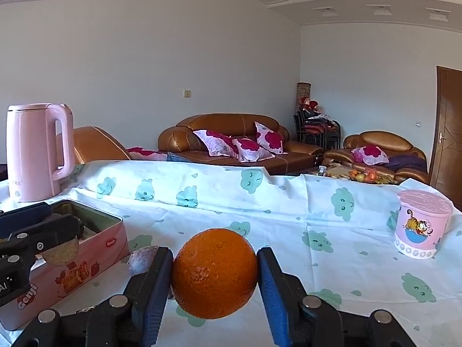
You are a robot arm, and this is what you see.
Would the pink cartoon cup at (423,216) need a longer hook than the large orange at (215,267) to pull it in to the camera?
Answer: yes
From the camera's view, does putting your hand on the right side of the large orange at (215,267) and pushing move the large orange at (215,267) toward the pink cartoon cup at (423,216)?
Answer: no
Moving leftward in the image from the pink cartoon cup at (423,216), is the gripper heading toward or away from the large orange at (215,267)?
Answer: toward
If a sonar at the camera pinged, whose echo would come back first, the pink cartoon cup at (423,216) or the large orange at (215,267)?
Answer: the large orange
